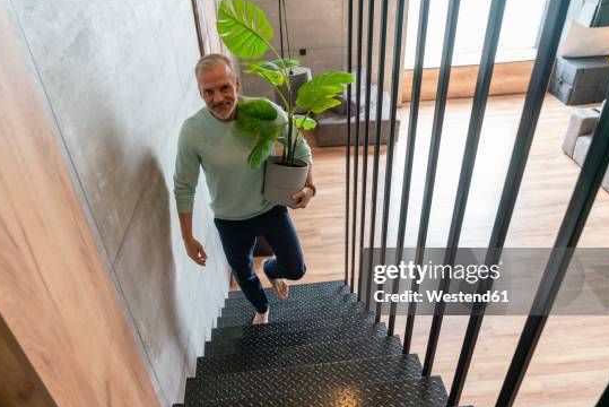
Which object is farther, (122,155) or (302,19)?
(302,19)

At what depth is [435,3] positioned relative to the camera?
5.99 m

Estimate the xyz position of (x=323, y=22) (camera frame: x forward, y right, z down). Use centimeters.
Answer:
(557, 26, -243)

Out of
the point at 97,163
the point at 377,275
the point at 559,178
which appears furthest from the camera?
the point at 559,178

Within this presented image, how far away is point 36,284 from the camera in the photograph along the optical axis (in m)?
0.74

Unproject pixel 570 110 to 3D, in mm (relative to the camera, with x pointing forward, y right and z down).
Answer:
(5700, 3612, -1268)

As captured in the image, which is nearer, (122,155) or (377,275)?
(122,155)

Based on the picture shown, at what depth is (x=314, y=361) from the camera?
1962 mm

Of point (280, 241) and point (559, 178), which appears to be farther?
point (559, 178)

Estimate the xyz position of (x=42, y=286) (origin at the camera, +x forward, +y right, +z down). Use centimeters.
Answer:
(76, -49, 15)

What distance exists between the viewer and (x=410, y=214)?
4.19 metres

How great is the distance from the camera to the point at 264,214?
6.87 ft

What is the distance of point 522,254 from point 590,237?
735 millimetres

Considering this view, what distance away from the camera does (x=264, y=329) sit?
2.31 meters

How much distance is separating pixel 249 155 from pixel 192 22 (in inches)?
55.6

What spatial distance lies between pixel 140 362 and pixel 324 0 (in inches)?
207

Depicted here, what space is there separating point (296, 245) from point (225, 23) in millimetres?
1172

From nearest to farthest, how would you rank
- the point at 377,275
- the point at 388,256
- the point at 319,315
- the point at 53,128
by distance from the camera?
the point at 53,128 → the point at 377,275 → the point at 319,315 → the point at 388,256

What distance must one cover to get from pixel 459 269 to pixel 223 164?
117cm

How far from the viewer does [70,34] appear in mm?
1075

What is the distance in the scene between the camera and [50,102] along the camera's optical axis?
957mm

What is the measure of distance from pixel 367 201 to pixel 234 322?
7.64ft

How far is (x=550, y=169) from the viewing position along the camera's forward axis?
4637mm
